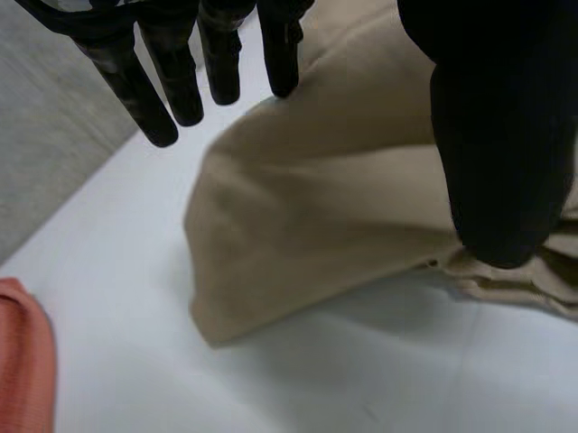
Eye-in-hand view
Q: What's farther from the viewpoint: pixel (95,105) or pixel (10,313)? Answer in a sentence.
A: Pixel (95,105) is further.
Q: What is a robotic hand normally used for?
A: Gripping and handling objects.
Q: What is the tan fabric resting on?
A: The tan fabric is resting on a white table.
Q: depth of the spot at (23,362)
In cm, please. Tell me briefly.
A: Roughly 23.7 cm from the viewpoint.
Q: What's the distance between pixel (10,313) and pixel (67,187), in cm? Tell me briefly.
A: Around 27.6 cm.
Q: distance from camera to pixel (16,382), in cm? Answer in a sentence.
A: The depth is 22.6 cm.
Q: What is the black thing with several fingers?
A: It is a robotic hand or gripper.
